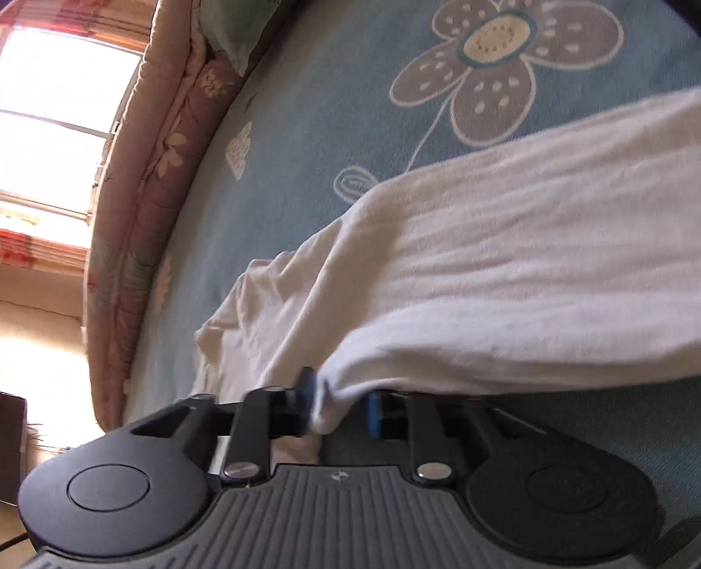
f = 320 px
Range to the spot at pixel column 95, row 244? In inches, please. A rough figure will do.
26 in
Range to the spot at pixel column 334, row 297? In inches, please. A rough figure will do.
6 in
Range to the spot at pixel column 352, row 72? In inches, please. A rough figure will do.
9 in
